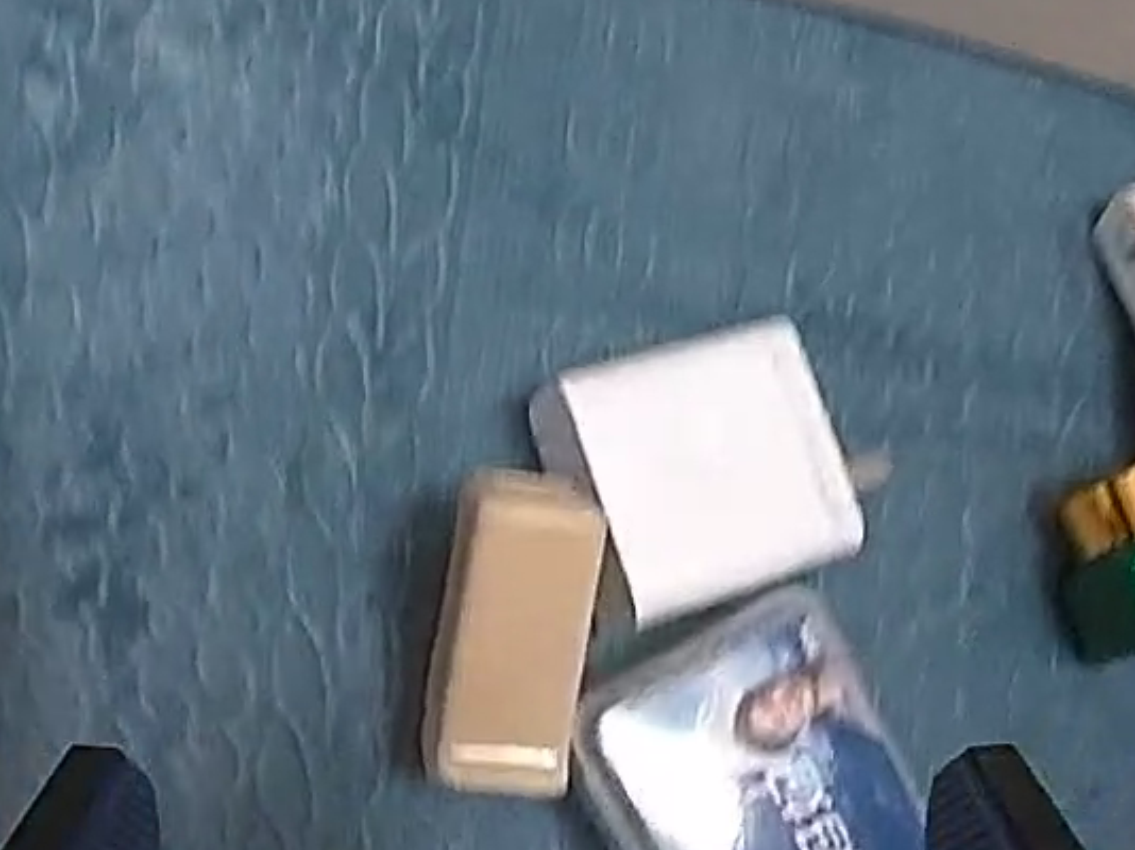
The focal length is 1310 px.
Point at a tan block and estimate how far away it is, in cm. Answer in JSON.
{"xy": [513, 632], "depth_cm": 23.7}
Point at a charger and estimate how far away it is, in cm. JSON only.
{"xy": [700, 464], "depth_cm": 26.2}
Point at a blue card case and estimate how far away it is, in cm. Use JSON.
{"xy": [761, 840], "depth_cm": 24.2}
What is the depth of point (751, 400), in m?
0.27
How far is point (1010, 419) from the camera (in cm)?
31.4
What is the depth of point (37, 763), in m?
0.24
